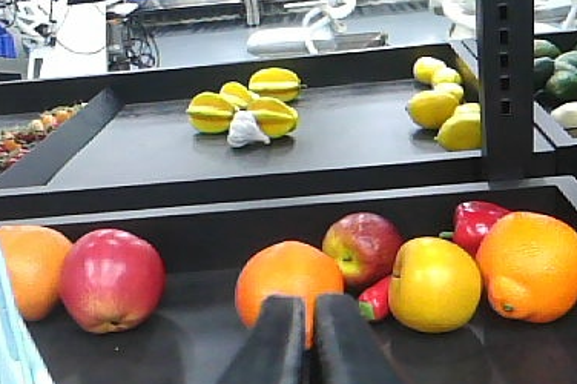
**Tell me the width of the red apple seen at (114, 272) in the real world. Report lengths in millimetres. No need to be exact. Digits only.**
94

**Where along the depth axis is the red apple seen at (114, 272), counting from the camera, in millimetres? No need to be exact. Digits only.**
699

